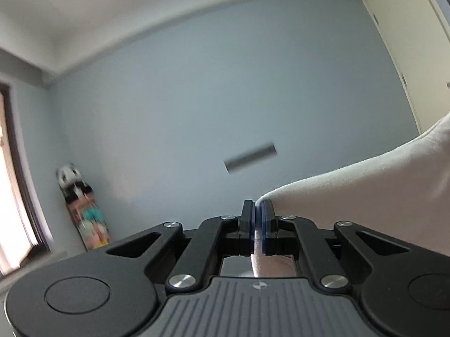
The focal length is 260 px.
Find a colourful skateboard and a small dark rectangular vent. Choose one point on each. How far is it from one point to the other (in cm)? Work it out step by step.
Colourful skateboard: at (86, 218), depth ≈ 172.9 cm
Small dark rectangular vent: at (250, 157), depth ≈ 207.3 cm
Gap in the image plane ≈ 146.3 cm
Depth gap = 207.3 - 172.9 = 34.4 cm
Distance = sqrt(gap in the image plane^2 + depth gap^2) = sqrt(146.3^2 + 34.4^2) = 150.3 cm
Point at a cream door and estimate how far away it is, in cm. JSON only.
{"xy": [421, 27], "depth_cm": 163.6}
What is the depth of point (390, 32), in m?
2.02
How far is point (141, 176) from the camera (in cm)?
198.5
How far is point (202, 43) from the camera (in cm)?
209.5
